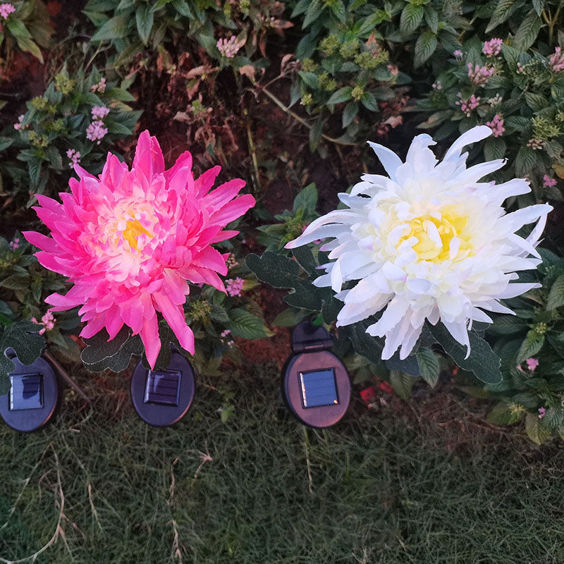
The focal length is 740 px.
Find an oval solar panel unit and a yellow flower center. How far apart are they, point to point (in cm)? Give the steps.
Oval solar panel unit: at (314, 378), depth ≈ 65.8 cm
Yellow flower center: at (439, 235), depth ≈ 41.3 cm
Gap in the image plane ≈ 12.5 cm
Depth gap = 65.8 − 41.3 = 24.5 cm
Straight-line distance = √(gap in the image plane² + depth gap²) = √(12.5² + 24.5²) = 27.5 cm
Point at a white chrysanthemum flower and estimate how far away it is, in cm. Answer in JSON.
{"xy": [428, 244], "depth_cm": 41.5}
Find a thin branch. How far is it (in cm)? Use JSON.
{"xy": [303, 120], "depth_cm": 70.2}
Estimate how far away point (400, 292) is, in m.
0.420
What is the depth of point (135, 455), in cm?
72.9
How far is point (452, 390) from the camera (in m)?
0.731
